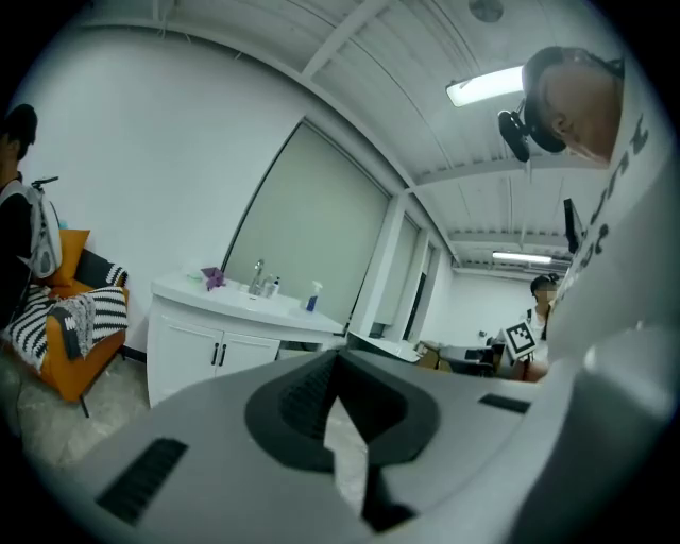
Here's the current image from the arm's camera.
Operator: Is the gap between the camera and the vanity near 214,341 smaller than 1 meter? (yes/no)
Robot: Yes.
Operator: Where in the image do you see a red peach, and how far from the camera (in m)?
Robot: There isn't a red peach in this view.
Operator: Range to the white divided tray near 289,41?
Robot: I can't tell, because I don't see any white divided tray.
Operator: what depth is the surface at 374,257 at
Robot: About 2.07 meters.
